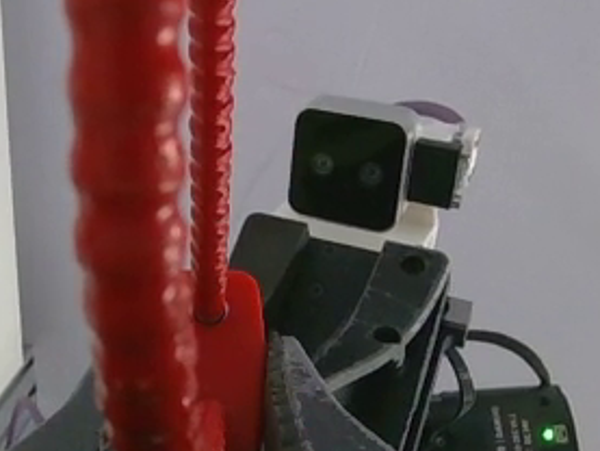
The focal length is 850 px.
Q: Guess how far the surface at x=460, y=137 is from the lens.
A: 31.0 centimetres.
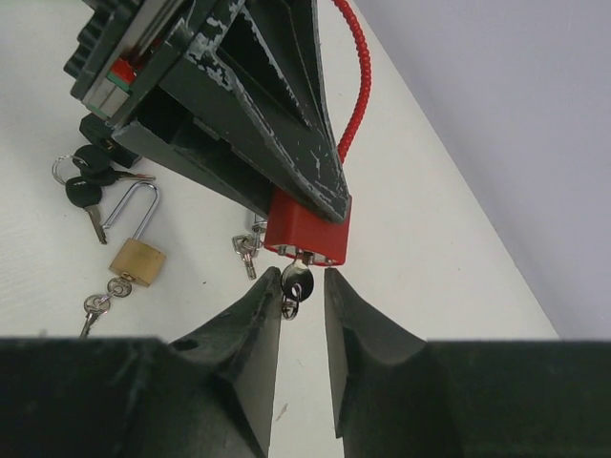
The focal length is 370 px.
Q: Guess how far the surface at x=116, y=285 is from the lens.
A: 25.7 centimetres.
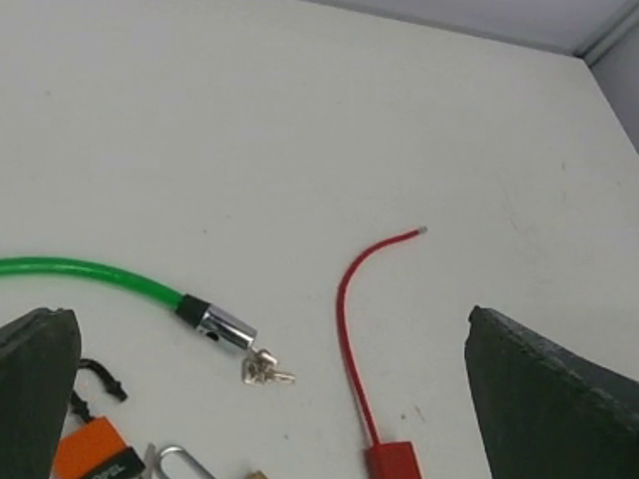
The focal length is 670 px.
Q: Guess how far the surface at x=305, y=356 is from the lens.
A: 50.4 centimetres.
